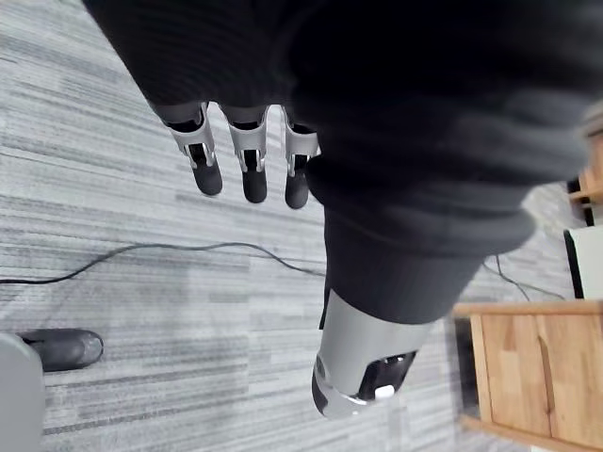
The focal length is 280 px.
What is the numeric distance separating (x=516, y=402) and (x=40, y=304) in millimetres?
1314

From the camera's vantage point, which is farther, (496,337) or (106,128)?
(496,337)

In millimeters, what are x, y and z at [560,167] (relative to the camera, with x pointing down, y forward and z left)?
(-16, 68, -60)

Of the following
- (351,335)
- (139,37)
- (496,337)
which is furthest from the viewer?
(496,337)

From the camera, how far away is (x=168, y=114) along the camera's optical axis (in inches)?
4.60

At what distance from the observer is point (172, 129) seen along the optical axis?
0.452ft

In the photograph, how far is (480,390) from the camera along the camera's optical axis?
40.01 inches

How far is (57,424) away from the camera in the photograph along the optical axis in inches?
19.21

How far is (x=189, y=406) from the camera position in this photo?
59.6 cm

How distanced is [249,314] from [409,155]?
2.240 feet

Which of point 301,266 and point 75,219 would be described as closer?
point 75,219

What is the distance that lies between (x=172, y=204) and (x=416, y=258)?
666 mm

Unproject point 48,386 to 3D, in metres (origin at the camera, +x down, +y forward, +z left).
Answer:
(0.263, 0.494, 0.454)

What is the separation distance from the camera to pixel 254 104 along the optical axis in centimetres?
9.5

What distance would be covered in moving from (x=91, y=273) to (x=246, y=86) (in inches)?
24.64

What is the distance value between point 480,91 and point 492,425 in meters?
1.27

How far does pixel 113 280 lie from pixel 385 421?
799mm

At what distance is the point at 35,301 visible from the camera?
1.645 feet

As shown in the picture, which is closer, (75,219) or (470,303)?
(75,219)

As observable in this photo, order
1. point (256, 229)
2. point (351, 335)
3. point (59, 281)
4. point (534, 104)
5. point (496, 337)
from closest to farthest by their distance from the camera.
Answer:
point (534, 104) → point (351, 335) → point (59, 281) → point (256, 229) → point (496, 337)

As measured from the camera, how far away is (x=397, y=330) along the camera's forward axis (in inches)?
4.35

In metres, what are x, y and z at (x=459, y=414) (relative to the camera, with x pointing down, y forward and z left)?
(0.602, 0.962, -0.504)

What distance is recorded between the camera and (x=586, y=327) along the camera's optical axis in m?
0.81
